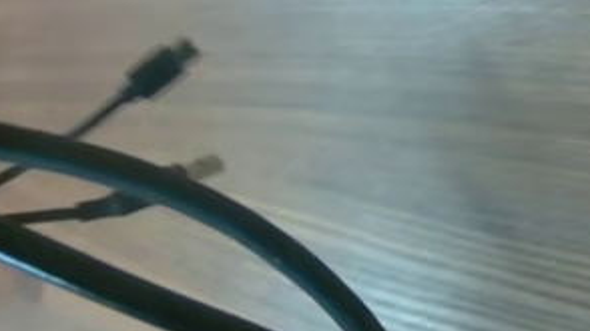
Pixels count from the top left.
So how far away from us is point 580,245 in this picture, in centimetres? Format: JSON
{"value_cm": 24.0}
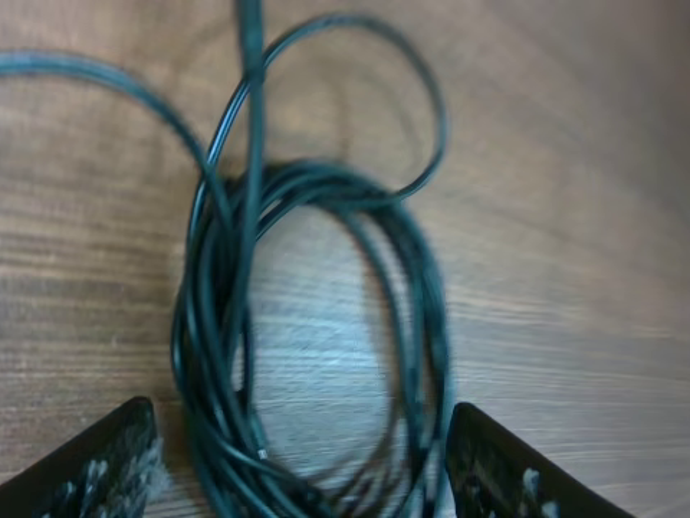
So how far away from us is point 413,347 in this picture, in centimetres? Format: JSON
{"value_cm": 19.4}
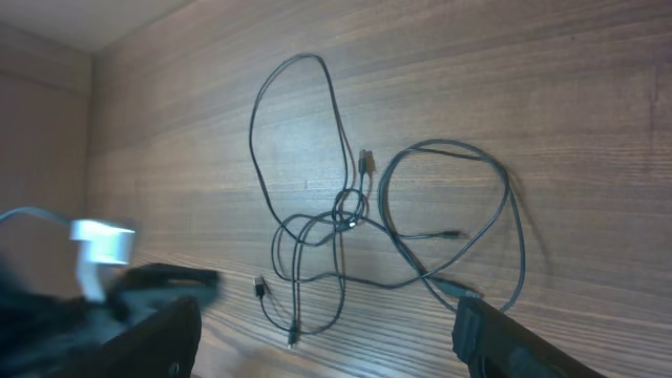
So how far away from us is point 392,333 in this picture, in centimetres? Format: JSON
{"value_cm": 41.4}
